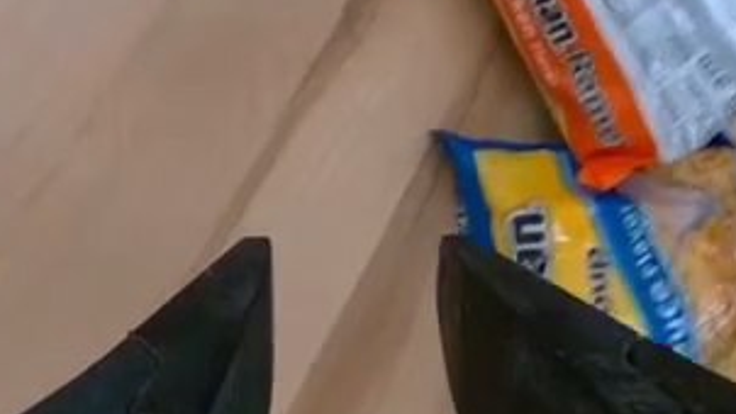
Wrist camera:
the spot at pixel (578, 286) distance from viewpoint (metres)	0.248
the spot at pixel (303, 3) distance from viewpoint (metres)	0.235
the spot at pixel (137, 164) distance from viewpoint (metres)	0.212
